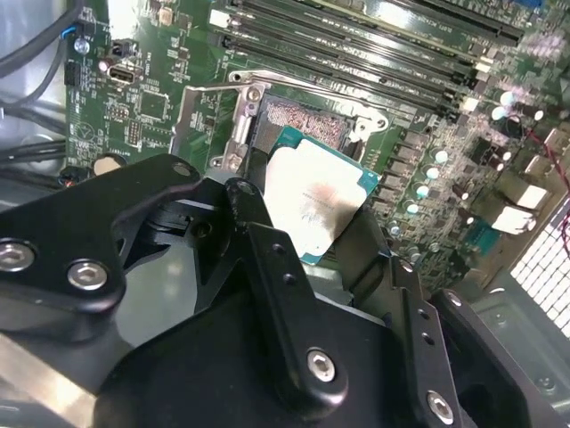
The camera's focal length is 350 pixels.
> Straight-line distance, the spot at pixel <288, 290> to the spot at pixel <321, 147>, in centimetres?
7.5 centimetres
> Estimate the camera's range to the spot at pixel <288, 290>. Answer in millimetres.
75 millimetres
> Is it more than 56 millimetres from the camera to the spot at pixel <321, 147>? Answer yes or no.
Yes
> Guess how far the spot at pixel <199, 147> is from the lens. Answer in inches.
9.1 inches
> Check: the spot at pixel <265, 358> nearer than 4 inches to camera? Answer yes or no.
Yes
